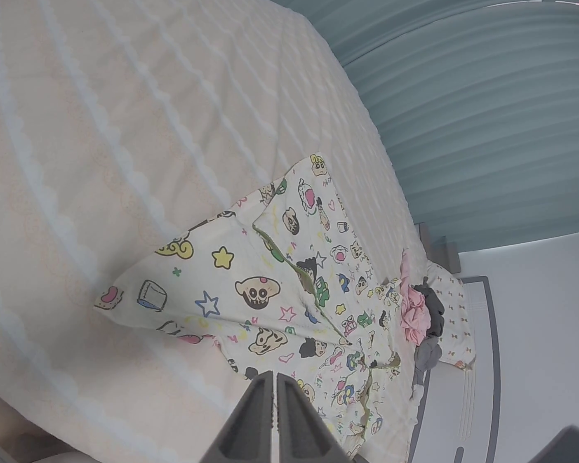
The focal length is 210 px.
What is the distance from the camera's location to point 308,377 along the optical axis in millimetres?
256

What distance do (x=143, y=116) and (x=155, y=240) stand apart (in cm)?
13.8

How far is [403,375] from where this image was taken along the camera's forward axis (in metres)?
0.642

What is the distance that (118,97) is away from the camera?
168 millimetres

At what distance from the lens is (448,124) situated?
1.093 meters

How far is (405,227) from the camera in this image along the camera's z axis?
3.361 feet

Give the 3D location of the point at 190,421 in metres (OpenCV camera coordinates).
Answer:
(-0.093, 0.177, 0.141)

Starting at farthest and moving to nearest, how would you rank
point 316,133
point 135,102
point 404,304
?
1. point 404,304
2. point 316,133
3. point 135,102

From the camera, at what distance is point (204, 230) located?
0.205 metres

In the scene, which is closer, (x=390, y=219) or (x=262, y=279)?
(x=262, y=279)

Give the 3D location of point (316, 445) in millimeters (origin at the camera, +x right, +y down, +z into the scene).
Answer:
(9, 62, 44)

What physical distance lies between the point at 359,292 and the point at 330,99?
594mm

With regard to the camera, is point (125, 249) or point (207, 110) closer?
point (125, 249)

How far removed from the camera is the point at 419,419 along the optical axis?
805 millimetres

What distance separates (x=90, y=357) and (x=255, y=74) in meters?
0.480

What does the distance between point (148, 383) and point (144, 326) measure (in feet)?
0.166

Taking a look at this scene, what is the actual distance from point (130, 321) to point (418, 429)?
56.78 inches

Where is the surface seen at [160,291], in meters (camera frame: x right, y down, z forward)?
(-0.111, 0.049, 0.160)

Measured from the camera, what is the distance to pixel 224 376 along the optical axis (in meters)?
0.181

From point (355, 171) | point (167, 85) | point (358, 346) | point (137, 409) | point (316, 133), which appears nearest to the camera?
point (137, 409)

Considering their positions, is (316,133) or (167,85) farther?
(316,133)

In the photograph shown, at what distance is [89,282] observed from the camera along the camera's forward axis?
4.73 inches
